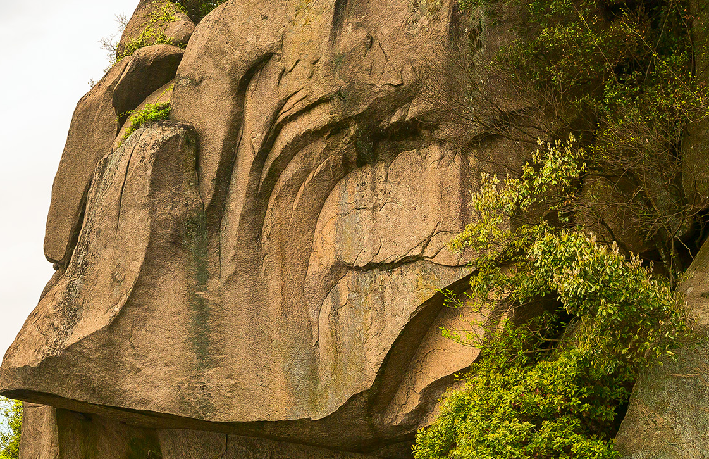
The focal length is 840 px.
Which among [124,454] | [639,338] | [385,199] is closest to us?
[639,338]

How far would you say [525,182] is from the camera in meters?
13.0

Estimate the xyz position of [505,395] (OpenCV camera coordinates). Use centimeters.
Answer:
(213, 235, 1195)

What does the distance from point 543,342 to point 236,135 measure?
7.02 m

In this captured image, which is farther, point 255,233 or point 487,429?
point 255,233

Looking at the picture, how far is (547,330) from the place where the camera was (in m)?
13.5

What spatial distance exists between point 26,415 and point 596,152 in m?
15.8

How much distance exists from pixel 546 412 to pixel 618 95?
4948 millimetres

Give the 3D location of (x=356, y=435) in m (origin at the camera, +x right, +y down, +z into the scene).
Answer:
(0.03, 3.74, 15.29)

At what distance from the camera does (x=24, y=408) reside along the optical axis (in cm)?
2155

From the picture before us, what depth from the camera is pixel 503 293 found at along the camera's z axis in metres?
13.1

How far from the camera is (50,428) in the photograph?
19.0 meters

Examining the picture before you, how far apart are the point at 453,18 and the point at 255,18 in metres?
4.11

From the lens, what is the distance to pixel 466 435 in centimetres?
1165

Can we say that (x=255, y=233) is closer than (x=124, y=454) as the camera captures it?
Yes

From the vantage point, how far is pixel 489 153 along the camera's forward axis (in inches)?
568

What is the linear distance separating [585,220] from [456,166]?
2409 mm

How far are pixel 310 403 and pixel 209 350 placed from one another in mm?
2117

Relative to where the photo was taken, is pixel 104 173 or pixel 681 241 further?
pixel 104 173

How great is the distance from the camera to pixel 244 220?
51.8ft

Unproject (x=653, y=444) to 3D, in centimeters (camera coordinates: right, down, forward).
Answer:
(398, 285, 1128)

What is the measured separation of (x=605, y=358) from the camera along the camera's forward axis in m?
11.4

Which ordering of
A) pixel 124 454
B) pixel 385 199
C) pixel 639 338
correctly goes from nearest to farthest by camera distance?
1. pixel 639 338
2. pixel 385 199
3. pixel 124 454
